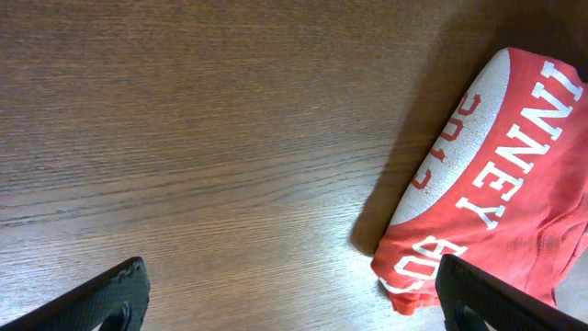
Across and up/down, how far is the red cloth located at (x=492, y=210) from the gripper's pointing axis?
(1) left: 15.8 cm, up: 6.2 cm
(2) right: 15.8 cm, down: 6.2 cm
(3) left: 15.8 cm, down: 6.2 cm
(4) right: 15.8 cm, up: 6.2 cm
2
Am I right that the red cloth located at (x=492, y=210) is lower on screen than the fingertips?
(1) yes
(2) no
2
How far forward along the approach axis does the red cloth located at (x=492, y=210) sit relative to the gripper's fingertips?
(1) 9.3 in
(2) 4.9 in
2
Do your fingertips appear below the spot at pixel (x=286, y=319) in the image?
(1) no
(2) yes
1
